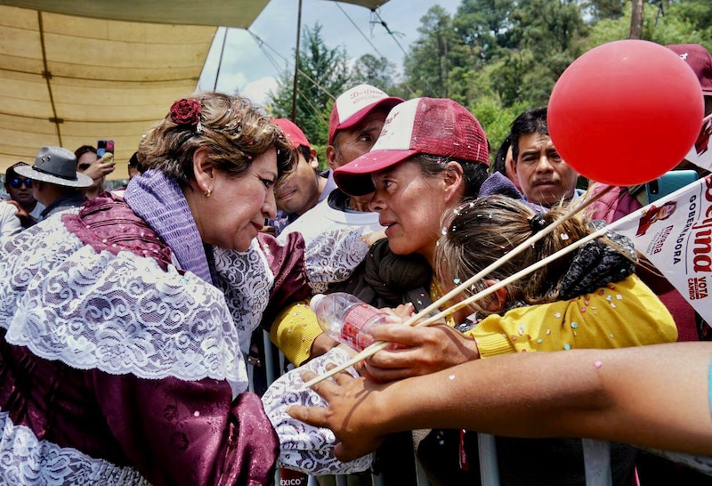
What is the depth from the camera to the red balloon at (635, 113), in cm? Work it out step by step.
Opposite edges: (547, 115), (704, 115)
Physical size across the view ≈ 31.9 cm
Size in pixels = 704 − 547 = 157 px
Focal length ≈ 570 px
Distance = focal length × physical size / size in pixels = 570 × 31.9 / 157 = 115.8 cm
